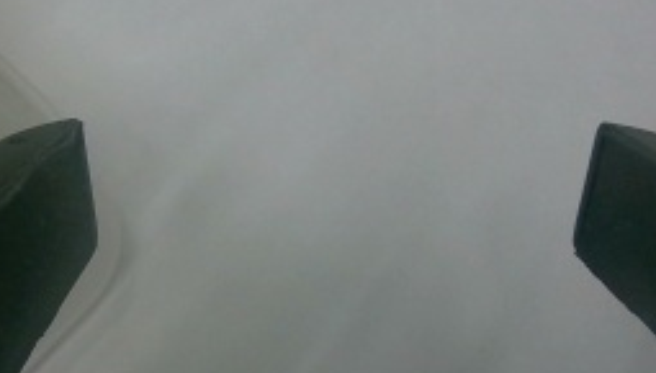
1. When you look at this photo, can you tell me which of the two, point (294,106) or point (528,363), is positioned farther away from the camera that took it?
Point (294,106)
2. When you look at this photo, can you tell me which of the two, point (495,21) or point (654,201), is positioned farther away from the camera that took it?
Point (495,21)
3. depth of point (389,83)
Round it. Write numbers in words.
Eighteen centimetres
